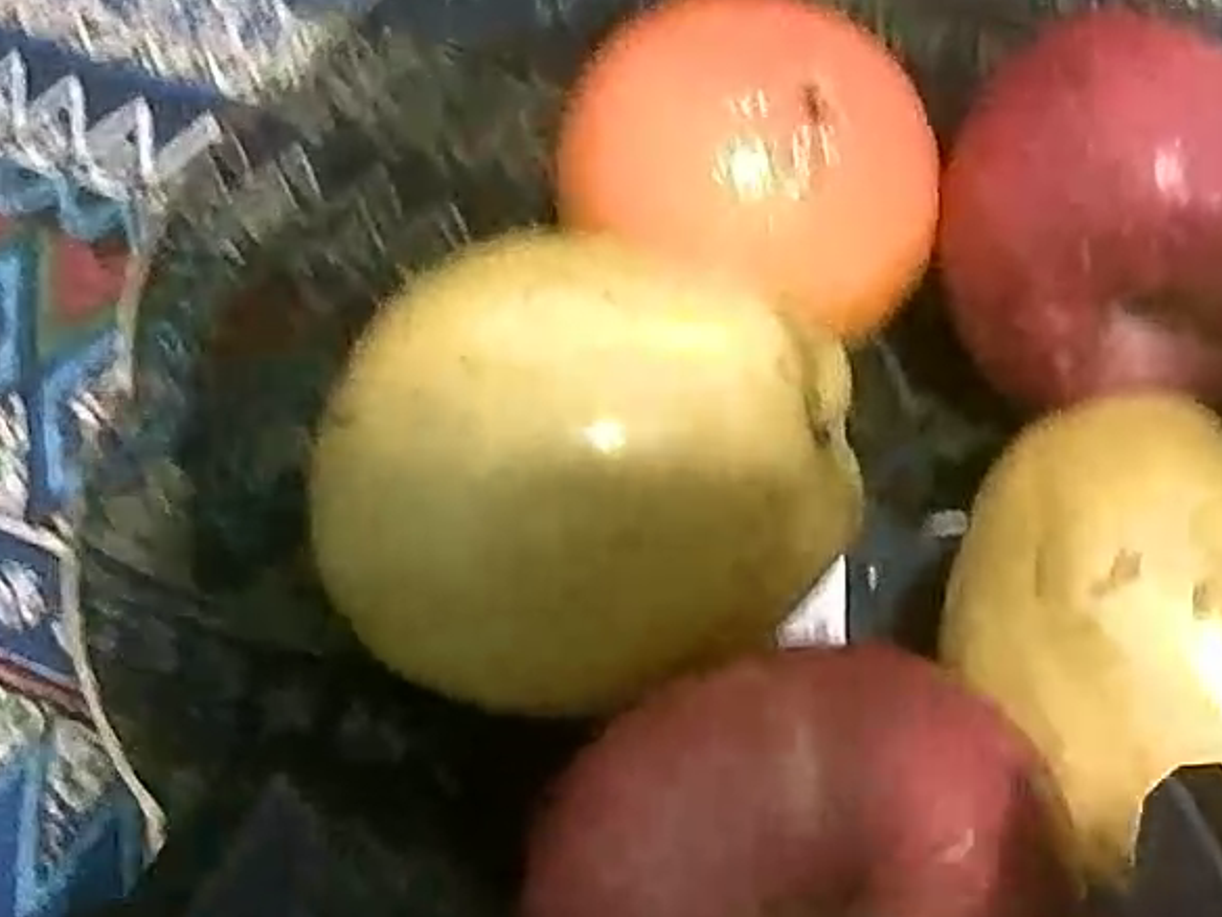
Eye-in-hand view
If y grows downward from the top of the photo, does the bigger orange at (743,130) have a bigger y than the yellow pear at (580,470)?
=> no
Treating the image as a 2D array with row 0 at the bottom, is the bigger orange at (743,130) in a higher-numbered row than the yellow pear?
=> yes
